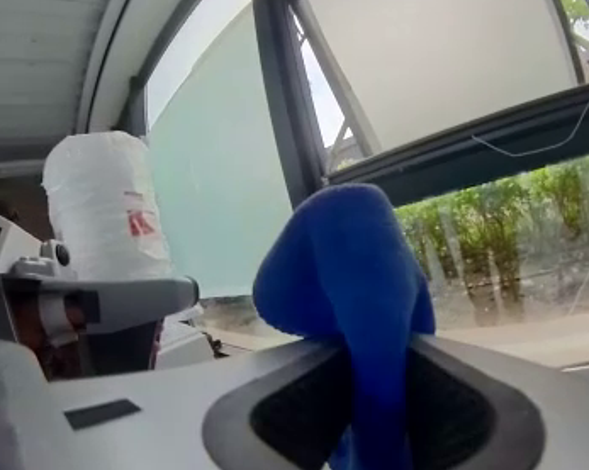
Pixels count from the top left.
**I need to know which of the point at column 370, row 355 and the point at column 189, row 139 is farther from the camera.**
The point at column 189, row 139, I'd say.

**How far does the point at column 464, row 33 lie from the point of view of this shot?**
Roughly 50 cm from the viewpoint.

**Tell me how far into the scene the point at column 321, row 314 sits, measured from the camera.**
Approximately 11 cm.

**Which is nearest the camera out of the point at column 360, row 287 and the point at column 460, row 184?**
Closer: the point at column 360, row 287

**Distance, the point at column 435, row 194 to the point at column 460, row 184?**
About 6 cm, straight-line.

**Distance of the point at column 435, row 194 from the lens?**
About 51 cm from the camera.

